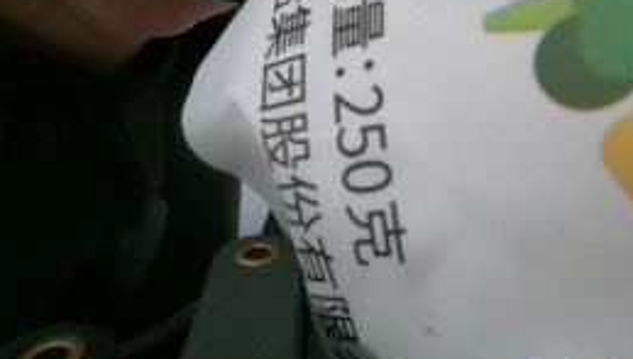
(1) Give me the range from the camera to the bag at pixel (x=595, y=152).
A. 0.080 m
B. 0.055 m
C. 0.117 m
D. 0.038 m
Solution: B. 0.055 m
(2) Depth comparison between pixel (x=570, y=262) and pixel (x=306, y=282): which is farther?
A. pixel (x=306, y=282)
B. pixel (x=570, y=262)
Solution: A. pixel (x=306, y=282)
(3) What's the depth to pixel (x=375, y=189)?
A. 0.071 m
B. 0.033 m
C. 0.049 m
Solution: A. 0.071 m
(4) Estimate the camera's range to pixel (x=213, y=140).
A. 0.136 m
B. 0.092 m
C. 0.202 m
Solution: B. 0.092 m
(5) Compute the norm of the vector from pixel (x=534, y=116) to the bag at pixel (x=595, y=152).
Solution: 0.008 m
